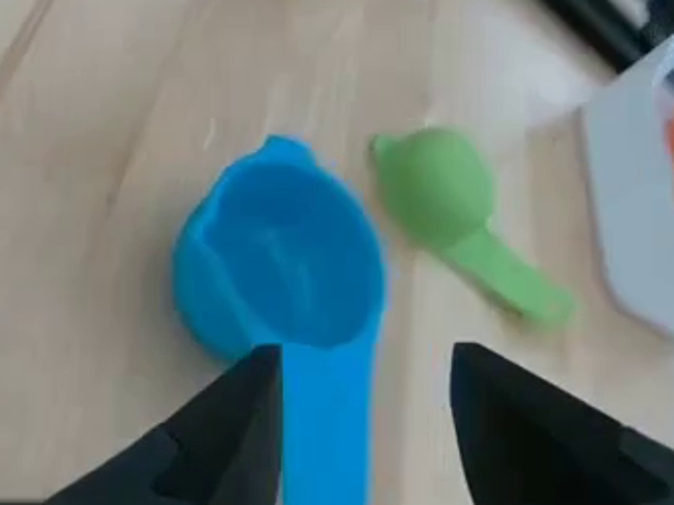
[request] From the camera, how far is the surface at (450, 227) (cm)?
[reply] 30.7
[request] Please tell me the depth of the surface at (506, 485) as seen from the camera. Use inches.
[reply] 3.3
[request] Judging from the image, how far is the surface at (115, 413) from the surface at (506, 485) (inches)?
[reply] 5.4
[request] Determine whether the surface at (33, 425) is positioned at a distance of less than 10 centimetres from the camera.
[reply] no
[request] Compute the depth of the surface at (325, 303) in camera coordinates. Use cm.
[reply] 23.4
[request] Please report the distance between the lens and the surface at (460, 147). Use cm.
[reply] 31.0
